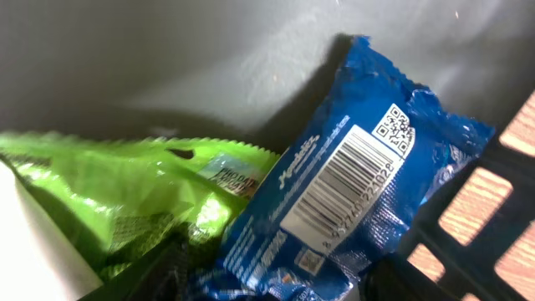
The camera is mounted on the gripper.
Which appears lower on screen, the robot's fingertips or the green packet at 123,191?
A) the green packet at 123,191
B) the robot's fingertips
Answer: B
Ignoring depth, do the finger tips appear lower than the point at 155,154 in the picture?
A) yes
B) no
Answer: A
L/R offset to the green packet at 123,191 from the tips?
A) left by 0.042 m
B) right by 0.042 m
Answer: A
